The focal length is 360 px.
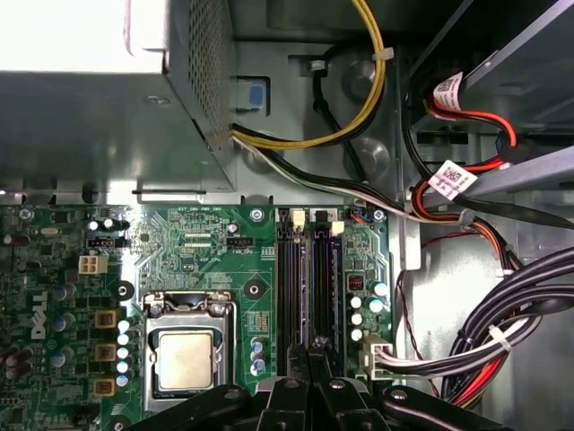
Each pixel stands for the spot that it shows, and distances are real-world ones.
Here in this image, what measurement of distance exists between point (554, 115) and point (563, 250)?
89mm

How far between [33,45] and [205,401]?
0.095m

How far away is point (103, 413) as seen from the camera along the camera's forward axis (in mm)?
197

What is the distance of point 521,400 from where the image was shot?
0.228 meters

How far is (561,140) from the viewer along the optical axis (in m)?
0.228

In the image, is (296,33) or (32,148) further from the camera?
(296,33)

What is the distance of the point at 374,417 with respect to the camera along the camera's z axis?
0.088 meters

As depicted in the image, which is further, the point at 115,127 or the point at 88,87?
the point at 115,127

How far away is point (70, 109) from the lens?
3.44 inches

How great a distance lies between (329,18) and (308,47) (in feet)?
0.092

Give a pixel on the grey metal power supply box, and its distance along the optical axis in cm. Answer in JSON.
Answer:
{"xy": [89, 126], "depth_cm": 9.9}

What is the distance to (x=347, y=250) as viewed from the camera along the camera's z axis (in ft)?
0.695

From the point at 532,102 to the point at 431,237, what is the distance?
92mm

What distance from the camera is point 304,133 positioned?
0.226 meters

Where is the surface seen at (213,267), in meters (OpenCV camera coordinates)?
(-0.042, 0.027, 0.207)

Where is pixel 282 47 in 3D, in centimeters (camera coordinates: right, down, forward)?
(-0.2, -11.3, 23.1)

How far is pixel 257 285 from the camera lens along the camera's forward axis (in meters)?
0.207

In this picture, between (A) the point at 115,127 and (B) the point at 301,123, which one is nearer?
(A) the point at 115,127

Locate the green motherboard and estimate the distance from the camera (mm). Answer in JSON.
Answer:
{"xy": [197, 238], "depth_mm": 208}
